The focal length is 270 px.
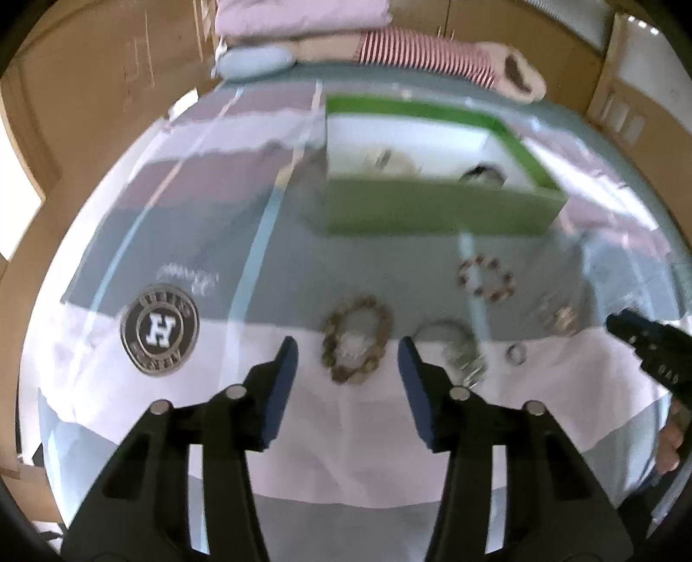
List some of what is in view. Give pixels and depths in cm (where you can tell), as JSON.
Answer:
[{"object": "red beaded bracelet", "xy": [486, 277]}, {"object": "small ring", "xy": [516, 354]}, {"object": "bed", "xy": [130, 410]}, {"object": "green box", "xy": [433, 207], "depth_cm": 22.8}, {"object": "brown beaded bracelet", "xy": [356, 343]}, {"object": "silvery chain bracelet", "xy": [454, 345]}]

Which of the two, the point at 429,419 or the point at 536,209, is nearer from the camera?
the point at 429,419

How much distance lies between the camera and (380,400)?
174mm

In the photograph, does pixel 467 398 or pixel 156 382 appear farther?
pixel 156 382

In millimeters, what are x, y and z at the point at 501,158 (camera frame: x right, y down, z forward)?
(238, -179, 331)

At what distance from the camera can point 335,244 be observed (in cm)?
24.9

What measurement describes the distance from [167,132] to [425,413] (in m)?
0.63

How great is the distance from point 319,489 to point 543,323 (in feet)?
0.80

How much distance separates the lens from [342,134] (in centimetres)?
33.8

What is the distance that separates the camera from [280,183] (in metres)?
0.28

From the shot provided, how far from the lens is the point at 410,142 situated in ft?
1.16

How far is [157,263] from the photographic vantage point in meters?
0.23

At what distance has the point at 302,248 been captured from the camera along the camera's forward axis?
0.802ft

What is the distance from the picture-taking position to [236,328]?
0.20 metres

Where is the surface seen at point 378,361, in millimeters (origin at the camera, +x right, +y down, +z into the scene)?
(24, 64, 191)

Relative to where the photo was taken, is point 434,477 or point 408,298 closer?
point 434,477

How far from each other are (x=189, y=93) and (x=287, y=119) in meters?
0.39

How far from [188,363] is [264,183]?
0.700 feet
